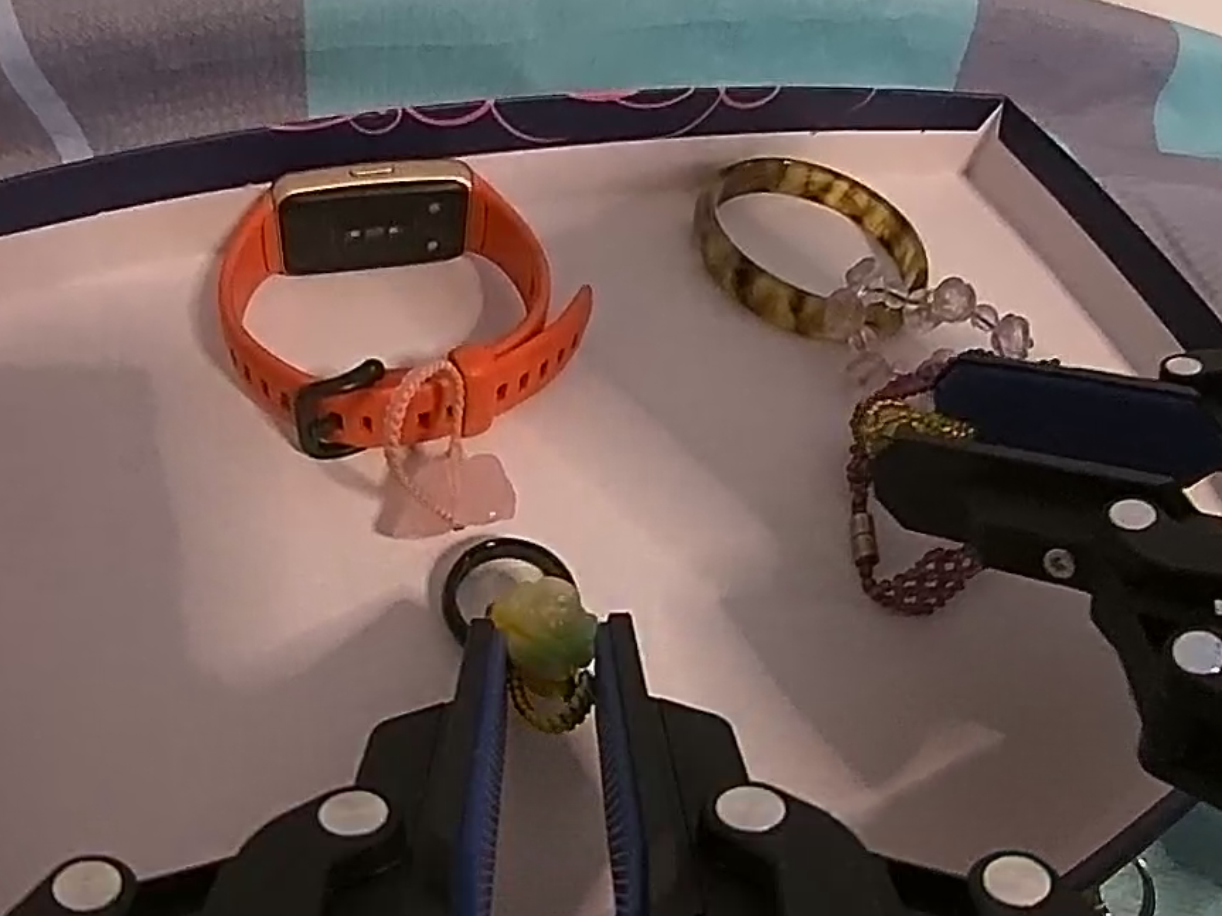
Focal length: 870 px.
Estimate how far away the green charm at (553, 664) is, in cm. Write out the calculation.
Real size ≈ 2.4 cm
Edges: (532, 578), (570, 730)
Size in the image = sqrt((570 - 532)^2 + (730 - 578)^2) = 157 px
Distance = focal length * real size / size in the image = 870 * 2.4 / 157 = 13.3 cm
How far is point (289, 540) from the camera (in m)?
0.145
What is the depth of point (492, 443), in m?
0.163
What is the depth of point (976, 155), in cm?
24.7
